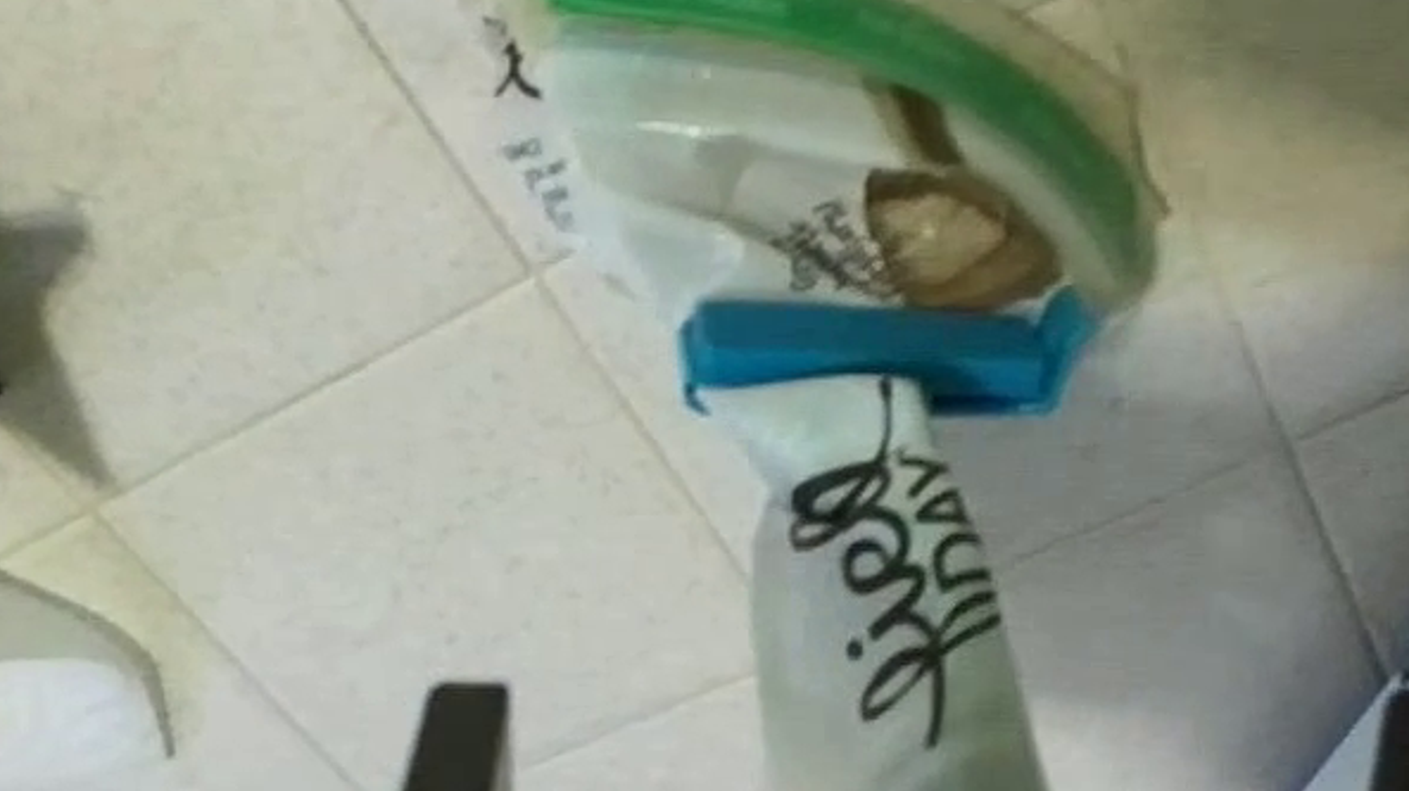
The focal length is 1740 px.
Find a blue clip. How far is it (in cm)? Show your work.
Pixel: (992, 362)
Edge pixels: (683, 362), (1082, 351)
Apparent span = √((1082 − 683)² + (362 − 351)²) = 399 px
Physical span ≈ 6.0 cm
Distance = focal length × physical span / apparent span = 1740 × 6.0 / 399 = 26.2 cm
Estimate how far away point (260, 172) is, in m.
0.313
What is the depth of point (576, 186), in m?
0.263
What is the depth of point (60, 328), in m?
0.333
